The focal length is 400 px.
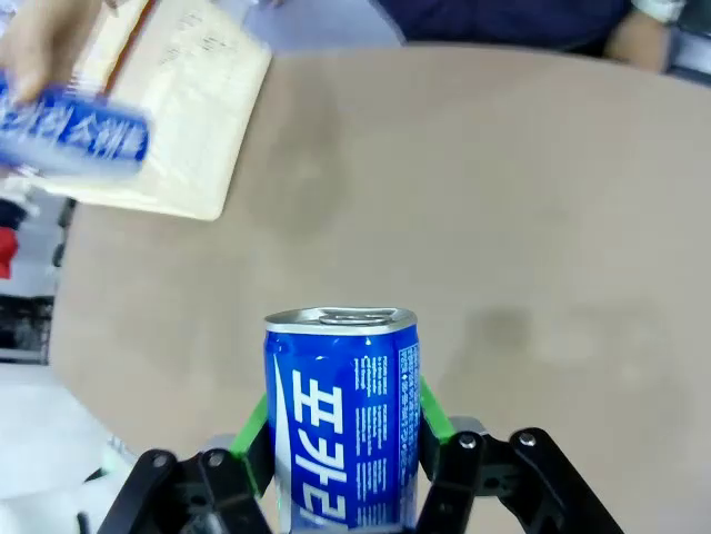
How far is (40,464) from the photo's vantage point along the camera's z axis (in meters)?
1.268

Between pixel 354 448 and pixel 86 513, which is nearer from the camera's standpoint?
pixel 354 448

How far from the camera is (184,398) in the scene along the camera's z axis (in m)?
0.448

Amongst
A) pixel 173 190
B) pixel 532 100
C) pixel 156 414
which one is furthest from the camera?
pixel 156 414

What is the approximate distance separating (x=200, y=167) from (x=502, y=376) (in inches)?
15.12

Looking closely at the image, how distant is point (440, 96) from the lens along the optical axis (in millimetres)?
378

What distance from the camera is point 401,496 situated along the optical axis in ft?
0.353

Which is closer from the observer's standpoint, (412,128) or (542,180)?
(542,180)

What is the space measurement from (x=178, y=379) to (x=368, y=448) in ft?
1.415

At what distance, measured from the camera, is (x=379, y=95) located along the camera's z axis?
40.6cm

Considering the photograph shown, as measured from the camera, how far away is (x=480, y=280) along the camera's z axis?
0.336 meters

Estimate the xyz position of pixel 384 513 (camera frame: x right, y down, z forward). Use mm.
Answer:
(9, 70, 104)

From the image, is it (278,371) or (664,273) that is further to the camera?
(664,273)

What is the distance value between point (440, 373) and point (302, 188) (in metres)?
0.240

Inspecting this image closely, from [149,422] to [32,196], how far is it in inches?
54.13

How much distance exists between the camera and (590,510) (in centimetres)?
7.1

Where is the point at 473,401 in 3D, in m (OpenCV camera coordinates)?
(0.102, 0.107, 0.322)

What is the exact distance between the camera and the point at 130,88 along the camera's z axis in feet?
0.998

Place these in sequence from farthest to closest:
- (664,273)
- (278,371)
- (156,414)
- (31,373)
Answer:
1. (31,373)
2. (156,414)
3. (664,273)
4. (278,371)

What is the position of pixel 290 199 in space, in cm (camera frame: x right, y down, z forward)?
(-7.1, -8.5, 42.9)

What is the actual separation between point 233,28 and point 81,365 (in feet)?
1.890

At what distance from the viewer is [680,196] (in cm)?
27.0

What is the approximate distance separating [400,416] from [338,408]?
18 millimetres
